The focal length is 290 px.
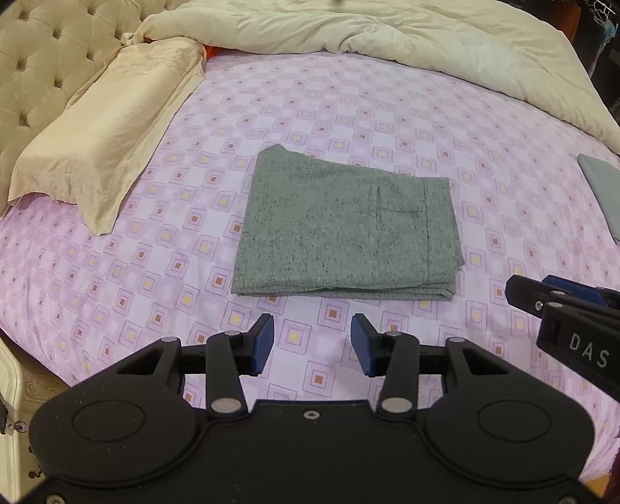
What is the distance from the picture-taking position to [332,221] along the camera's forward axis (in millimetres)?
375

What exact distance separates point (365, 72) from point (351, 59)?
0.09 metres

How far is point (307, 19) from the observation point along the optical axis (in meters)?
0.58

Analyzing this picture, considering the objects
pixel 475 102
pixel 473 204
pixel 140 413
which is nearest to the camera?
pixel 140 413

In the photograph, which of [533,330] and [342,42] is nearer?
[533,330]

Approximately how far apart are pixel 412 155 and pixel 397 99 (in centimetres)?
18.3

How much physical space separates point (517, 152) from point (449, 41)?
39.9 centimetres

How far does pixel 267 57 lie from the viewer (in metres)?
0.63

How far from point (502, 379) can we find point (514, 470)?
0.109 ft

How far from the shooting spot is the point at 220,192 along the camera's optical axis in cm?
42.1

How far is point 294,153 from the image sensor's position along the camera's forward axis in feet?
1.43

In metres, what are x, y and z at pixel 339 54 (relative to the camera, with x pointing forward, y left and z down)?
(0.630, -0.064, -0.557)

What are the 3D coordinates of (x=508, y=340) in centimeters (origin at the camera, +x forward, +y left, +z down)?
(30.5, -25.3, 10.4)

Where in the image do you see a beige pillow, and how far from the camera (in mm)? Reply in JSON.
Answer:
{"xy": [104, 143], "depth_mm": 396}

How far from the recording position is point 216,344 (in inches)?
3.68

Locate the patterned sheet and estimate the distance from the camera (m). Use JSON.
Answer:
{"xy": [387, 128], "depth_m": 0.477}

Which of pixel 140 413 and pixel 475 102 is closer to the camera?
pixel 140 413

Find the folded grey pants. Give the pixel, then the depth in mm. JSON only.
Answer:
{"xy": [344, 229], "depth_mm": 370}

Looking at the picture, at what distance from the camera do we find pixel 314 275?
1.102 ft

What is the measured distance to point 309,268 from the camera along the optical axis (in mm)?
340
